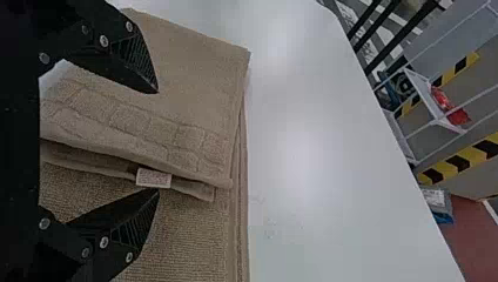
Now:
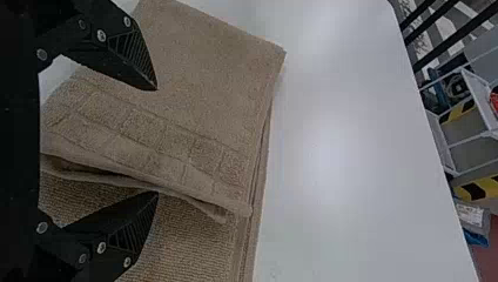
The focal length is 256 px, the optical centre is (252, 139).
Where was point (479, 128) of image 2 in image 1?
[427, 118]
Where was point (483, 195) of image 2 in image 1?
[441, 178]
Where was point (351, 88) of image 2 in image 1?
[311, 82]
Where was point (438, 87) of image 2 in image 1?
[388, 87]
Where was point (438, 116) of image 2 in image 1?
[393, 113]
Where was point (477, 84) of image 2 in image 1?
[419, 80]
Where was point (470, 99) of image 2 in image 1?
[416, 94]
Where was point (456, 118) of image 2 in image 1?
[407, 112]
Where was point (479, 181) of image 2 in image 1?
[436, 166]
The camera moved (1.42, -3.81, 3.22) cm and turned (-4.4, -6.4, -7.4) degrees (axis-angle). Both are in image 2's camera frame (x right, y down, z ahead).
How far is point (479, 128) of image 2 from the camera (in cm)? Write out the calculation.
In image 1: (427, 118)
Lens distortion: small
With the camera's turn undone = (427, 118) rotated by (4.4, 6.4, 7.4) degrees = (477, 122)
Disparity in y = 122 - 128 = -6 px, too small to triangulate
Depth ≈ 184.5 cm
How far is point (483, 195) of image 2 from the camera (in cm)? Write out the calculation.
In image 1: (441, 178)
Lens distortion: small
With the camera's turn undone = (441, 178) rotated by (4.4, 6.4, 7.4) degrees = (480, 189)
Disparity in y = 189 - 195 = -6 px, too small to triangulate
Depth ≈ 173.2 cm
